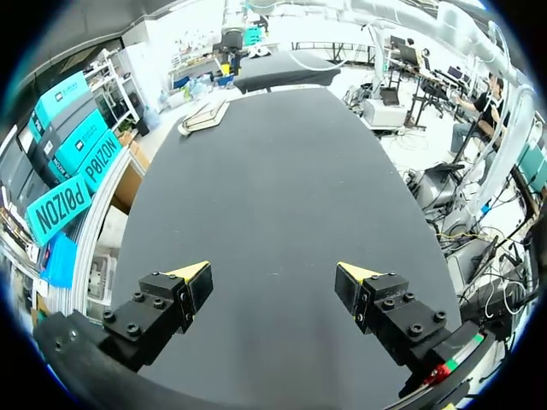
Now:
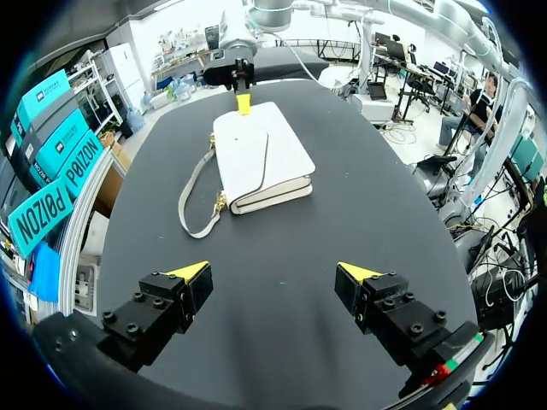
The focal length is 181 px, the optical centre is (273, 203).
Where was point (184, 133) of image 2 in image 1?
[199, 138]
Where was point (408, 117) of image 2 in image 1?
[420, 123]
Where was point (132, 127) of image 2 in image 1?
[148, 125]
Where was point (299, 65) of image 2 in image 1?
[311, 71]
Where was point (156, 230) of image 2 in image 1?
[172, 225]
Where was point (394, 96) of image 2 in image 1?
[407, 102]
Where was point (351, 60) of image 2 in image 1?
[367, 63]
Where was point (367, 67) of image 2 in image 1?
[380, 71]
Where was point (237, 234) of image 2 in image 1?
[240, 232]
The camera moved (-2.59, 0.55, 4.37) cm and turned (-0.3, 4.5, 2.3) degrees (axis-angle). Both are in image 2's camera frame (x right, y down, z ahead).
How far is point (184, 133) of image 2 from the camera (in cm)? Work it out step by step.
Same point in image 1: (199, 138)
Lens distortion: too large to triangulate
Depth by eye ≈ 47.6 cm
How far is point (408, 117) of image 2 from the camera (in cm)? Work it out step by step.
Same point in image 1: (420, 123)
Lens distortion: too large to triangulate
Depth by eye ≈ 180.5 cm
